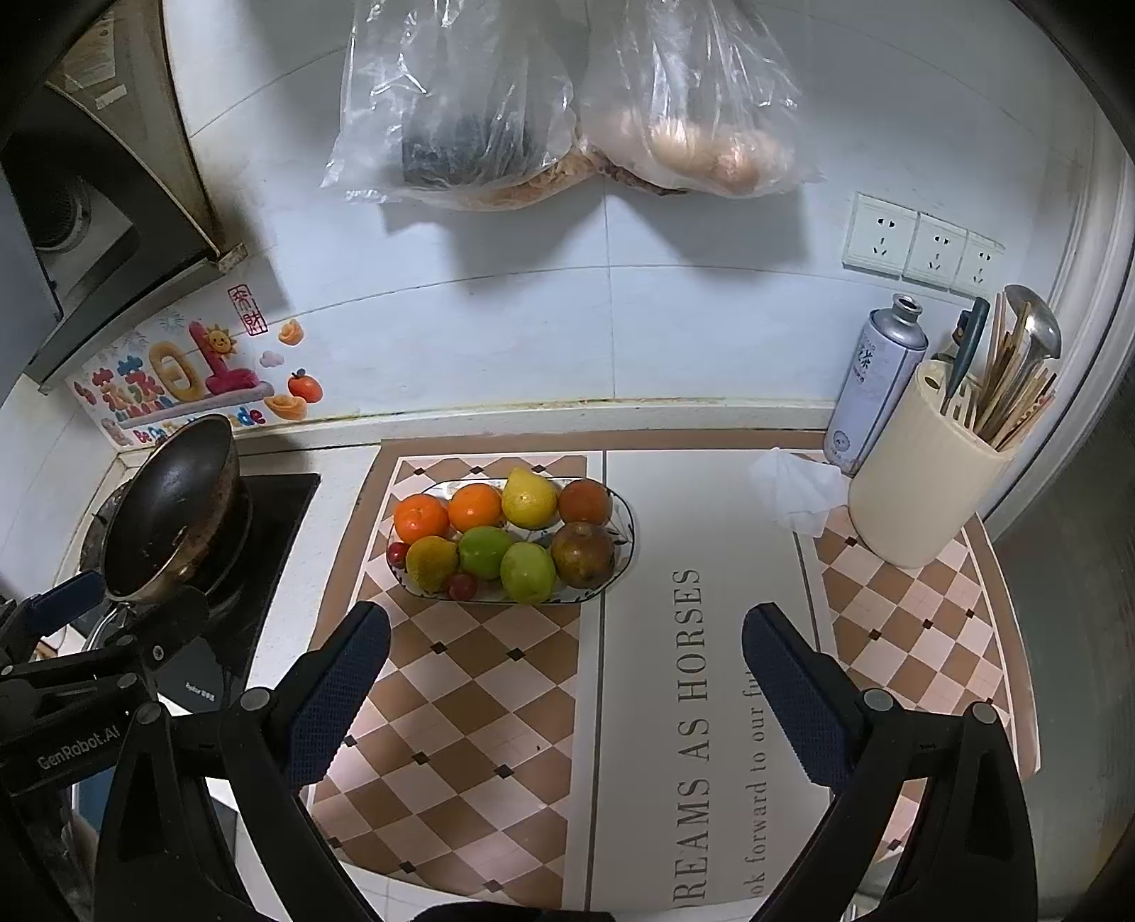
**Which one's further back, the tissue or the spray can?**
the tissue

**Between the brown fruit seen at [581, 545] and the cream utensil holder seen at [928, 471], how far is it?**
35.5 cm

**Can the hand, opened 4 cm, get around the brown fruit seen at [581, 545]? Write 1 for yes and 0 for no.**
0

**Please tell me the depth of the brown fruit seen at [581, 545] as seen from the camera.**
40.2 cm

